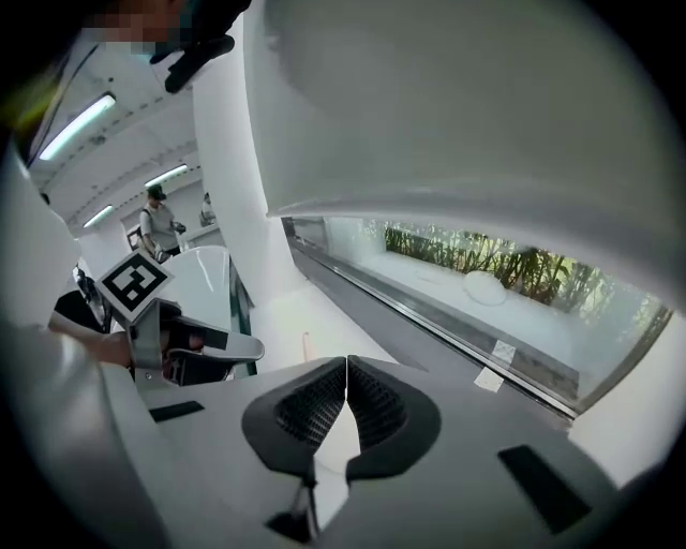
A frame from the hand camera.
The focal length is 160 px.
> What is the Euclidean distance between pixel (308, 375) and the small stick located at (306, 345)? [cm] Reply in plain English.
33.8 cm
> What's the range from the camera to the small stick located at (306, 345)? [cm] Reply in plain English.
The camera is 36.5 cm from the small stick located at (306, 345).
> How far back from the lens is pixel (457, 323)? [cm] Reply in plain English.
That's 27.6 cm.
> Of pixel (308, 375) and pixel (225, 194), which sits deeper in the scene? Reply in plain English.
Pixel (225, 194) is farther.
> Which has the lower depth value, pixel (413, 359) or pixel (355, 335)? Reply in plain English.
Pixel (413, 359) is closest.
